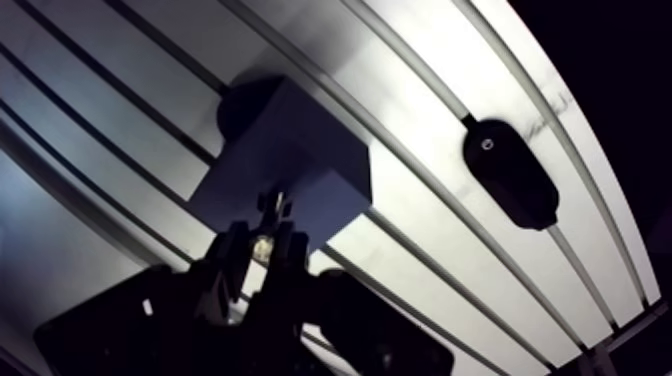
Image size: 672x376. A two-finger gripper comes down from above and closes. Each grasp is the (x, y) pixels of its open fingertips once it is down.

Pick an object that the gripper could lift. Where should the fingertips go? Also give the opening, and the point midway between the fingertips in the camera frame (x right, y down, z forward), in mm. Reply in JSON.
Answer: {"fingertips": [[478, 203], [546, 147]], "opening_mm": 67, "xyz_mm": [132, -16, 257]}

